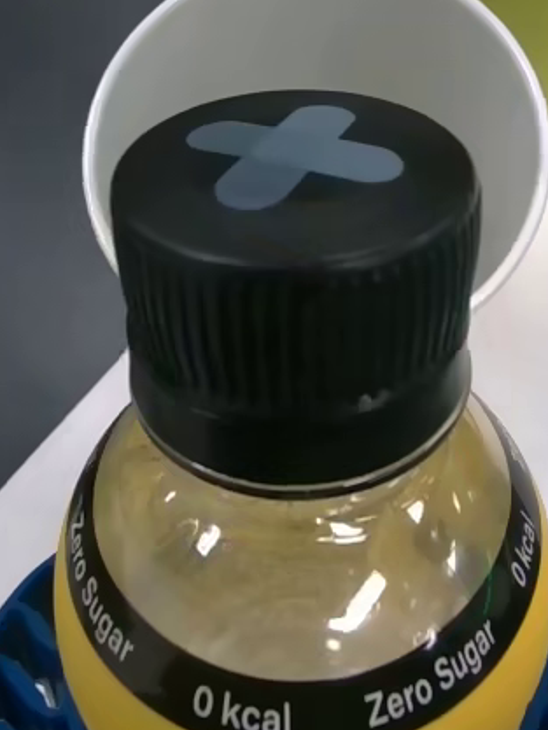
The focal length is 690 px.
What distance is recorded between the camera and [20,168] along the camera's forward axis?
567 mm

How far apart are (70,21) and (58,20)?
0.01 metres

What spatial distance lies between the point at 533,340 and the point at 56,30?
48.2 cm

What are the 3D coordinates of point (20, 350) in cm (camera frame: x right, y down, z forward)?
(-19.1, -1.2, 53.3)

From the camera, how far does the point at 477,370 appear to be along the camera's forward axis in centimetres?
49.6

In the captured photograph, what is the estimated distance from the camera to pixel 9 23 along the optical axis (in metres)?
0.60

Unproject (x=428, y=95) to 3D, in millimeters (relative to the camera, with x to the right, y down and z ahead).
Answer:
(85, -150, 365)

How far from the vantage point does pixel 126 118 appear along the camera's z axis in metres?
0.33

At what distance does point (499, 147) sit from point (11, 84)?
0.45 m

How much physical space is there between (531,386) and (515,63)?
0.852 ft

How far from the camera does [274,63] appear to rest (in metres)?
0.38

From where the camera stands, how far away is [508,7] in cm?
43.0

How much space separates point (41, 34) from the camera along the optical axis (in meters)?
0.59

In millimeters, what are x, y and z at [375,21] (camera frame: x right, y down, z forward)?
(54, -181, 345)

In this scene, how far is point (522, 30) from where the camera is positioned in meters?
0.44

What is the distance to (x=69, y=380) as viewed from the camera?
0.52 meters
